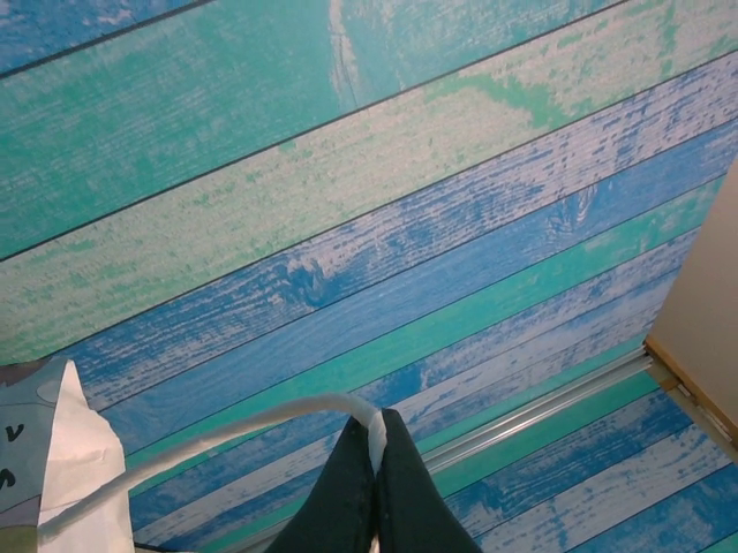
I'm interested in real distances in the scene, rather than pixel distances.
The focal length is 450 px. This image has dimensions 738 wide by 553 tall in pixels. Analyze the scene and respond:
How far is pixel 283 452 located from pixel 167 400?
0.244 metres

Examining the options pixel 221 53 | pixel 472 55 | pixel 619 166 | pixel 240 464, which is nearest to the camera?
pixel 221 53

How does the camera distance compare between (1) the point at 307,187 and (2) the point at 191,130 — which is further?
(1) the point at 307,187

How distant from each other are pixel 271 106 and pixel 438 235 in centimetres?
21.7

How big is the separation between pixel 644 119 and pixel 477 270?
224mm

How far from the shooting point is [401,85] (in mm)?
316

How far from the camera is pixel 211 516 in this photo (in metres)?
0.707

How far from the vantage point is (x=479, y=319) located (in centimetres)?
59.7

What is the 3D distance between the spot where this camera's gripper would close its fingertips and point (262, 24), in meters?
0.245

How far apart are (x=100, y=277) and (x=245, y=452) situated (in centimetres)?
36.5

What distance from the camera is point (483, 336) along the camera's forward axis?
2.093 ft

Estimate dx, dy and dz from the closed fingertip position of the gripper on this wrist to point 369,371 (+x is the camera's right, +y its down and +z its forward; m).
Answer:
(-0.003, 0.089, 0.487)

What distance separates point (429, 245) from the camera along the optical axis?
453 millimetres

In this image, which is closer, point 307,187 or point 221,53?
point 221,53

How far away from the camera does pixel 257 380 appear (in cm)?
50.0

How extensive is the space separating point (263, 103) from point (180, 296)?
177mm

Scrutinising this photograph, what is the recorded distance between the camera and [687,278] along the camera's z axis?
29.94 inches

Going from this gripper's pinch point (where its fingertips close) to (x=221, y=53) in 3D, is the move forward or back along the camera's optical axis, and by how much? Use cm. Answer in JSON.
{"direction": "forward", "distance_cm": 16.0}

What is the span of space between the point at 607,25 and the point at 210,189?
1.079ft

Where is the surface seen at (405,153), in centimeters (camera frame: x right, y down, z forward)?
(2.7, -9.9, 36.0)

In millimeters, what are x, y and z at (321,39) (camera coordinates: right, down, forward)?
(-30, -144, 272)

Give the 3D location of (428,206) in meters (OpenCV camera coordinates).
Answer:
(0.052, -0.064, 0.413)

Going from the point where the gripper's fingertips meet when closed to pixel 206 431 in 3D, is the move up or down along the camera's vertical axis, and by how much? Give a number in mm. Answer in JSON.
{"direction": "down", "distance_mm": 149}

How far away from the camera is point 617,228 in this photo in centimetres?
57.4

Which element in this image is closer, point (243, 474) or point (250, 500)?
point (243, 474)

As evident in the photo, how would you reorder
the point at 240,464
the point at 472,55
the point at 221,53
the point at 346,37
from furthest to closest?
1. the point at 240,464
2. the point at 472,55
3. the point at 346,37
4. the point at 221,53

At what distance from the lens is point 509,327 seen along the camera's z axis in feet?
2.125
